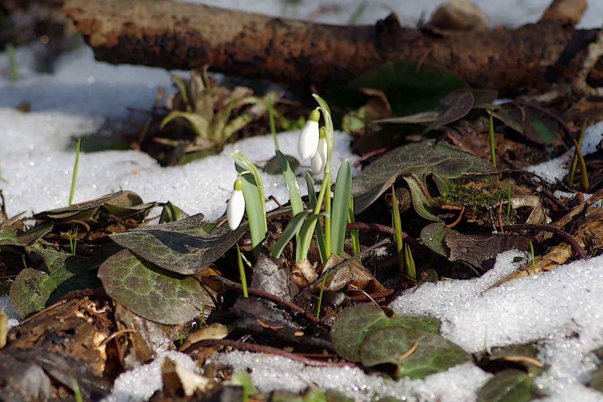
To grasp the green flower stem at 326,173, the gripper must open about 0.004 m.
Based on the photo, the length of the green shoot emerging at 397,229 is estimated at 0.058 m.
Measured from the camera, the veined green leaf at 340,207 is 0.517 m away.
The thin twig at 265,351 has a width of 0.004 m.
At full length, the veined green leaf at 340,207 measures close to 0.060 m.
At full length, the thin twig at 265,351 measures close to 0.100 m.
